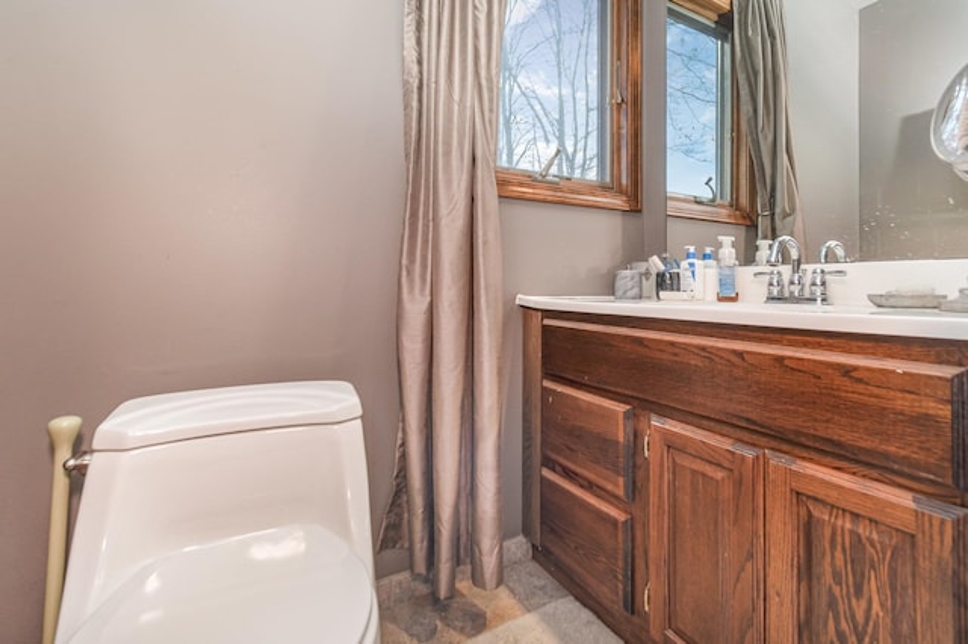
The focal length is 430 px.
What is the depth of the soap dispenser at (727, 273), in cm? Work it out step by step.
Endpoints: (727, 235), (727, 302)
Real size ≈ 20.1 cm
Apparent size = 302 - 235 = 67 px
Distance = focal length · real size / apparent size = 430 · 20.1 / 67 = 129.0 cm
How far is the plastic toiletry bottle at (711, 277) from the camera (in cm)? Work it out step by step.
Endpoints: (709, 246), (711, 301)
Real size ≈ 17.1 cm
Apparent size = √((711 - 709)² + (301 - 246)²) = 55 px
Distance = focal length · real size / apparent size = 430 · 17.1 / 55 = 133.7 cm
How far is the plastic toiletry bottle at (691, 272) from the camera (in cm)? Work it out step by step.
Endpoints: (691, 245), (693, 298)
Real size ≈ 16.7 cm
Apparent size = √((693 - 691)² + (298 - 245)²) = 53 px
Distance = focal length · real size / apparent size = 430 · 16.7 / 53 = 135.5 cm
